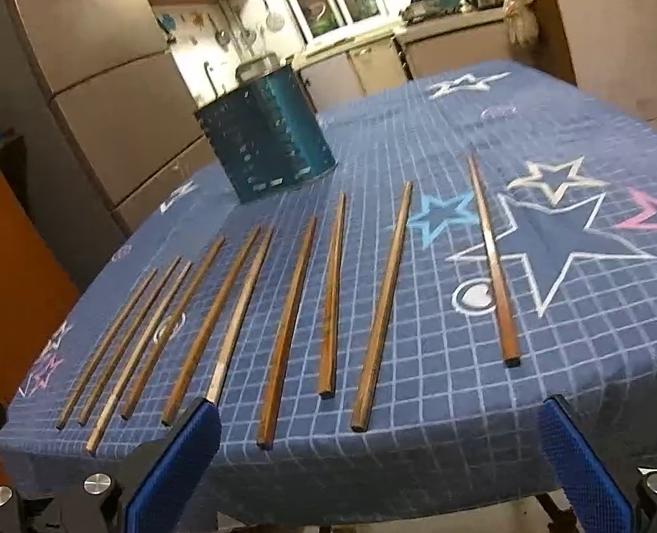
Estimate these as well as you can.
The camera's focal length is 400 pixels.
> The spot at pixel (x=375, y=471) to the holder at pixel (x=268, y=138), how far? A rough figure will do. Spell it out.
fifteen inches
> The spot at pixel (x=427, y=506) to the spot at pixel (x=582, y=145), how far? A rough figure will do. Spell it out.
twelve inches
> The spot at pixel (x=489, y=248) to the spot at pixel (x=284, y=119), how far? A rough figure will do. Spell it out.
twelve inches
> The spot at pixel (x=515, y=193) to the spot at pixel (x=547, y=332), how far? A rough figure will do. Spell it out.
five inches
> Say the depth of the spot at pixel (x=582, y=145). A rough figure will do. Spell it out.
eleven inches
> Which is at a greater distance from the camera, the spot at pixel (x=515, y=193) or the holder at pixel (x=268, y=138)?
the holder at pixel (x=268, y=138)
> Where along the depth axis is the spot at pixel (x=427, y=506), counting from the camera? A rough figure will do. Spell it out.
seven inches
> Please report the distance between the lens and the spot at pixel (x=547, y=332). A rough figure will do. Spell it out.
six inches
